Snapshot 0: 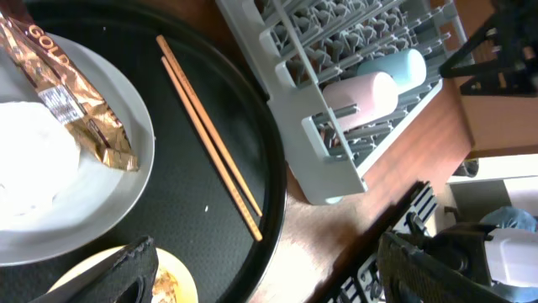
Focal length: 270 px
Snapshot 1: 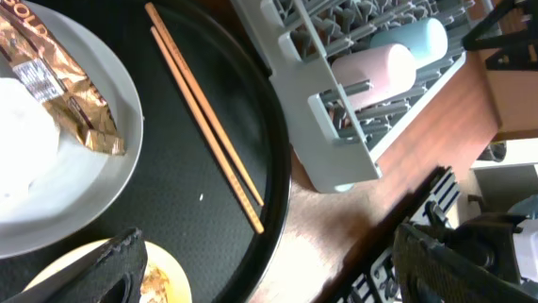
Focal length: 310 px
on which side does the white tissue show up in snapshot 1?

left

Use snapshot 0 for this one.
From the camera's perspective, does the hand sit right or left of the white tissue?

right

